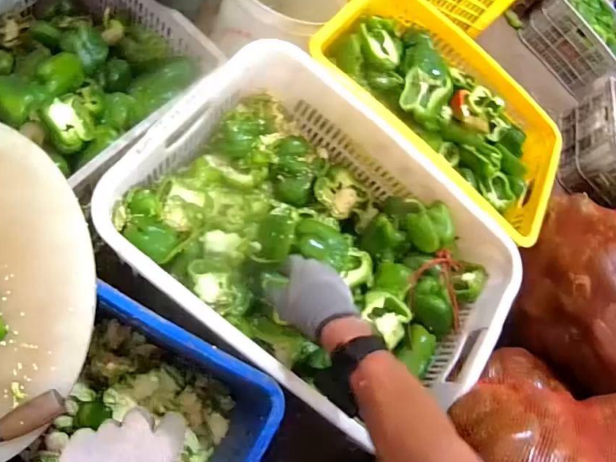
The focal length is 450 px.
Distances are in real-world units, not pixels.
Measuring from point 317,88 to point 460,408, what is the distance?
536 millimetres

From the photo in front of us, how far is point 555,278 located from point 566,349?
0.15 meters

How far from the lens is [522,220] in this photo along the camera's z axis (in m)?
0.80

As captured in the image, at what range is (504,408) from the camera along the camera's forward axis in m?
0.52

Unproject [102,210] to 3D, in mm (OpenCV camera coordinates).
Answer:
(-254, -27, 516)

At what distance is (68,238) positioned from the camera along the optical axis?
18.79 inches

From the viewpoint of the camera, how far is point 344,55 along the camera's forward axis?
2.599 feet

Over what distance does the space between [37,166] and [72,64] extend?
0.21 meters

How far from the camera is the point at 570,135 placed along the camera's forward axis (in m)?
1.27

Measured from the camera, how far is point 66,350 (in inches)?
17.12

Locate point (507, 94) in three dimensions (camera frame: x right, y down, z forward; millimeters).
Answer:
(447, -299, 893)

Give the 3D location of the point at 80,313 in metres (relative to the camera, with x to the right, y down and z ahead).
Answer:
(-0.255, 0.093, 0.454)

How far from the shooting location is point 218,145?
29.02 inches

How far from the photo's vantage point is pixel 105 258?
73.8cm

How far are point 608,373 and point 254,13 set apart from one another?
3.038ft

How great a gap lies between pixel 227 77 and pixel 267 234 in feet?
0.83

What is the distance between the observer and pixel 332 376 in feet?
1.61
